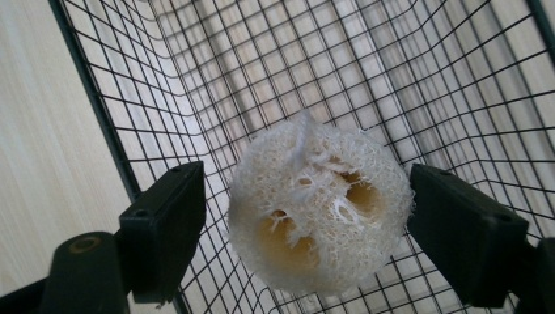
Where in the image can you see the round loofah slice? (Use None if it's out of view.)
(321,209)
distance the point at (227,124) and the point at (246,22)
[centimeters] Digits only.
6.4
